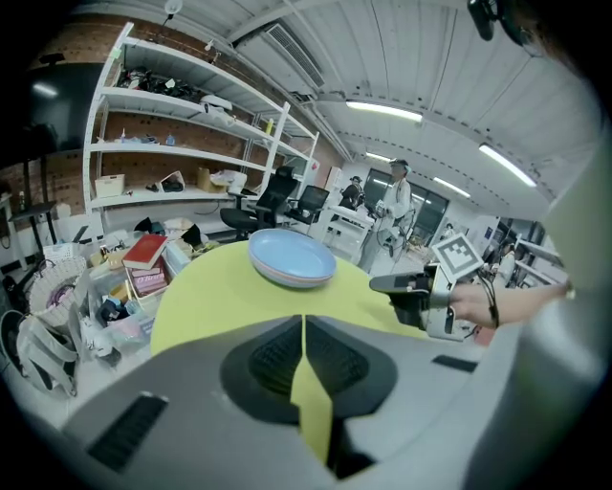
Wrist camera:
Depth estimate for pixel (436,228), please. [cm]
411.3cm.
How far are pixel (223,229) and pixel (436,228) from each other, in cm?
My estimate is 630.3cm.
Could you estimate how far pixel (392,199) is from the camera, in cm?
Around 154.8cm.
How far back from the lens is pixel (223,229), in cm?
About 170.7cm.
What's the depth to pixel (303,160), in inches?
About 102.6in from the camera.
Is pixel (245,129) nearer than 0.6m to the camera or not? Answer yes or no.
No
